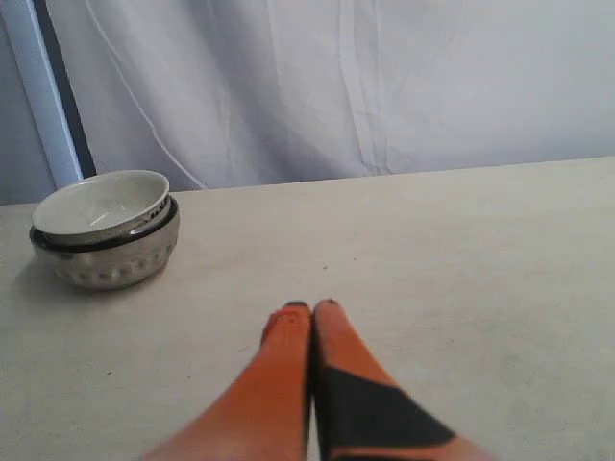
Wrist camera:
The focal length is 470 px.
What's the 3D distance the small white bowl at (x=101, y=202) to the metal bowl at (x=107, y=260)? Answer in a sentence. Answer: distance from the small white bowl at (x=101, y=202) to the metal bowl at (x=107, y=260) is roughly 0.11 m
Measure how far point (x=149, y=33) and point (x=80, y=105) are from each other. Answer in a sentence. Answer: In the real scene, point (x=149, y=33) and point (x=80, y=105) are separated by 0.15 m, point to point.
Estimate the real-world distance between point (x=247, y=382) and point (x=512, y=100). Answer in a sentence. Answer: The Euclidean distance from point (x=247, y=382) to point (x=512, y=100) measures 0.76 m.
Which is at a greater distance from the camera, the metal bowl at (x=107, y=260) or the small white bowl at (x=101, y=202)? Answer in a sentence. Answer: Between the small white bowl at (x=101, y=202) and the metal bowl at (x=107, y=260), the one that lies farther from the camera is the small white bowl.
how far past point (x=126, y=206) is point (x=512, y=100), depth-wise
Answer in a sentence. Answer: Along the optical axis, point (x=512, y=100) lies beyond point (x=126, y=206) by 0.22 m.
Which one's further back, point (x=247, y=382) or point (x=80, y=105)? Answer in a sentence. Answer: When point (x=247, y=382) and point (x=80, y=105) are compared by camera distance, the farther is point (x=80, y=105).
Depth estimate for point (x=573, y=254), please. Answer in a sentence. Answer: The camera's distance to point (x=573, y=254) comes out to 0.49 m.
